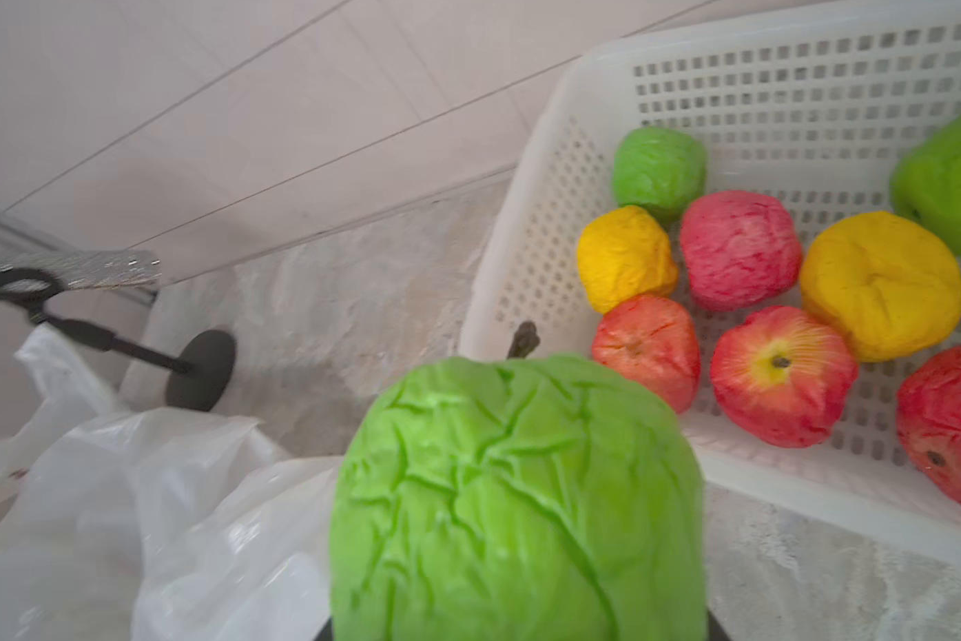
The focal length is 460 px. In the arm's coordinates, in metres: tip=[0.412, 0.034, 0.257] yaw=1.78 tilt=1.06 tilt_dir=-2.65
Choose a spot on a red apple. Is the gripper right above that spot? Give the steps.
Red apple: at (782, 360)
Where the gripper would land: (525, 562)
Gap right in the picture ≈ 0.069 m
Gap up in the picture ≈ 0.094 m
Picture right, in the arm's axes = (cos(yaw), sin(yaw)) = (cos(1.78), sin(1.78)) = (-0.208, 0.978)
Picture up, in the arm's axes = (-sin(yaw), cos(yaw)) = (-0.978, -0.208)
Move = gap right × picture right + gap up × picture up = 0.069 × (-0.208, 0.978) + 0.094 × (-0.978, -0.208) = (-0.106, 0.048) m
Goal = tip + move = (0.412, 0.034) + (-0.106, 0.048) = (0.306, 0.082) m
Distance to move = √((-0.106)² + 0.048²) = 0.116 m
Lined up (within 0.02 m)? 0.116 ≥ 0.02, so no
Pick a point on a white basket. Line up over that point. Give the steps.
White basket: at (805, 93)
Where the gripper would land: (525, 562)
Gap right in the picture ≈ 0.126 m
Gap up in the picture ≈ 0.266 m
Picture right, in the arm's axes = (cos(yaw), sin(yaw)) = (cos(1.78), sin(1.78)) = (-0.208, 0.978)
Picture up, in the arm's axes = (-sin(yaw), cos(yaw)) = (-0.978, -0.208)
Move = gap right × picture right + gap up × picture up = 0.126 × (-0.208, 0.978) + 0.266 × (-0.978, -0.208) = (-0.286, 0.068) m
Goal = tip + move = (0.412, 0.034) + (-0.286, 0.068) = (0.126, 0.102) m
Distance to move = √((-0.286)² + 0.068²) = 0.294 m
Lined up before moving (within 0.02 m)? 0.294 ≥ 0.02, so no
